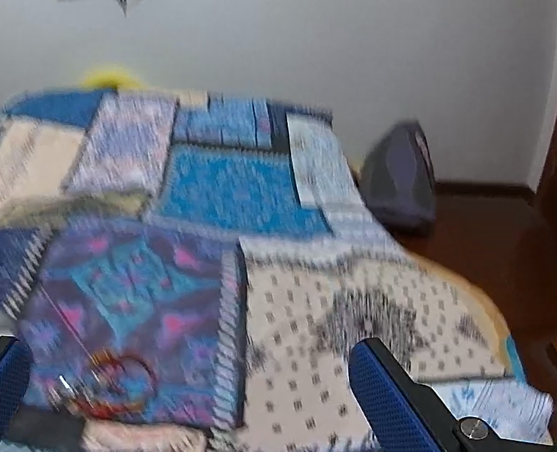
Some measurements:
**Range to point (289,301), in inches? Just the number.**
14.4

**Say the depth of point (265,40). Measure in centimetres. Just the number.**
141.3

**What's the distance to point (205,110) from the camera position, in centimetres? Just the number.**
83.3

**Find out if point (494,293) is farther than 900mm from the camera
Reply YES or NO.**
YES

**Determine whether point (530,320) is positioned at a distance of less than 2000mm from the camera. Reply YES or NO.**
YES

